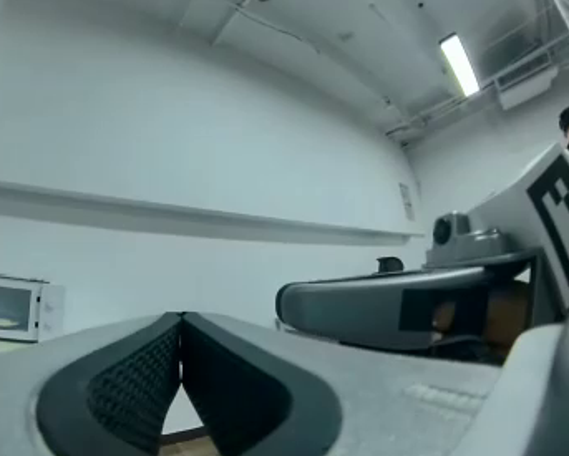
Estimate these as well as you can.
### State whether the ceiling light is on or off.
The ceiling light is on.

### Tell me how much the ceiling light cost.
The photo doesn't show what the ceiling light cost, so I can't tell.

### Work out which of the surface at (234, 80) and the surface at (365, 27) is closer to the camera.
the surface at (234, 80)

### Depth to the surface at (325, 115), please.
2.88 m

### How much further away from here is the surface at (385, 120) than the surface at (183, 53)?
2.25 m

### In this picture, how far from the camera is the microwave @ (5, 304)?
0.62 m

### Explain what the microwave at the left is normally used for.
A microwave is normally used for heating or cooking food.

